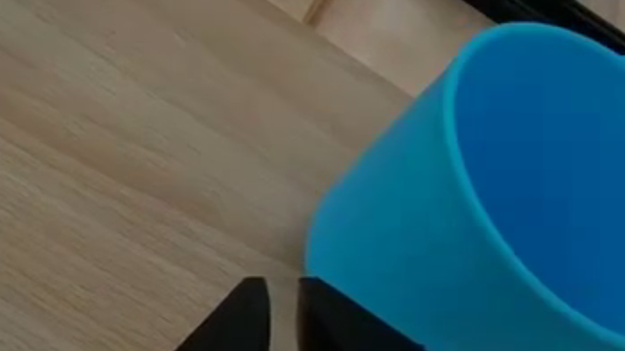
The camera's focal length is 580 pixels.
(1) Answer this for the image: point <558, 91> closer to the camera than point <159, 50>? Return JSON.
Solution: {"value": true}
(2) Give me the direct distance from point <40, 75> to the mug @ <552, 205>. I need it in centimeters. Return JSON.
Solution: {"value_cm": 18.9}
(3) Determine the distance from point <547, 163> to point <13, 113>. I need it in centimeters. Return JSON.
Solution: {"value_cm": 18.5}
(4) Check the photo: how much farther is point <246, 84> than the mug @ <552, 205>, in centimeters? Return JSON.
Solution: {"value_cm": 3.8}
